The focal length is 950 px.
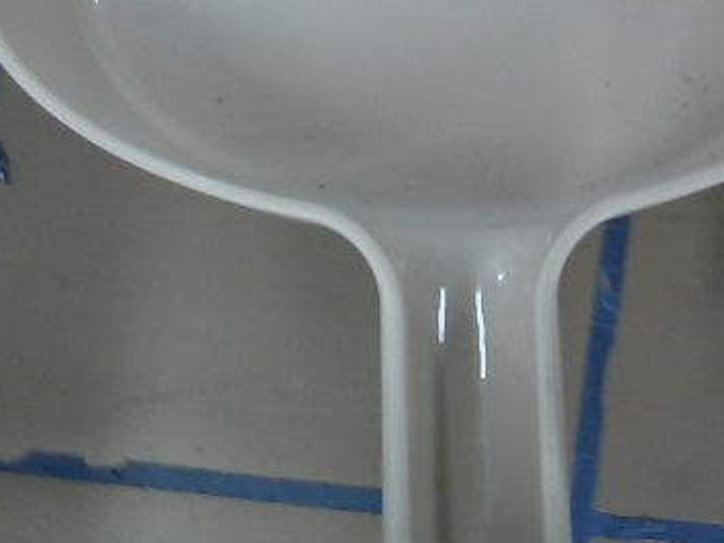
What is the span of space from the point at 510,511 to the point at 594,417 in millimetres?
227

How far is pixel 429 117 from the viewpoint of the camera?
8.99 inches

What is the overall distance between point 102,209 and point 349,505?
151mm

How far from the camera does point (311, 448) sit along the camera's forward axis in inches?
14.76

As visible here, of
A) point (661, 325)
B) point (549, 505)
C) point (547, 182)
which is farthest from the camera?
point (661, 325)

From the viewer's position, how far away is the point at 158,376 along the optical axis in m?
0.376

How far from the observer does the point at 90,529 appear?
38.2cm

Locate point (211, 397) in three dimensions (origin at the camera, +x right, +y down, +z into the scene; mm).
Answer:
(-59, 49, 376)

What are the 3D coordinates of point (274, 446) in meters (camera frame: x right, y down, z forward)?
(-0.034, 0.069, 0.376)

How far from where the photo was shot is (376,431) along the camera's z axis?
0.373 m

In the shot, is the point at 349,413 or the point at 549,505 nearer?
the point at 549,505

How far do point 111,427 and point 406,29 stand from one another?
0.220 metres

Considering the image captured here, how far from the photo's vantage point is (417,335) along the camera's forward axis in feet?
0.523

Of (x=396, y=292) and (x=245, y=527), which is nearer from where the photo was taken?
(x=396, y=292)

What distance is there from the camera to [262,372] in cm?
37.4

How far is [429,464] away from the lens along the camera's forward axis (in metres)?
0.153

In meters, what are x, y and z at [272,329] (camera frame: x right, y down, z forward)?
(-0.035, 0.023, 0.373)

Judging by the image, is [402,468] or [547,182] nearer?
[402,468]

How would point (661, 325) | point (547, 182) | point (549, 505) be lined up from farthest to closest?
1. point (661, 325)
2. point (547, 182)
3. point (549, 505)

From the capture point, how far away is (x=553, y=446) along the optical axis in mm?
153

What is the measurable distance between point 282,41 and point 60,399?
0.677ft

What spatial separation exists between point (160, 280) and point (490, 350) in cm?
23.6

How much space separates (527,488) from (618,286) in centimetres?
22.5
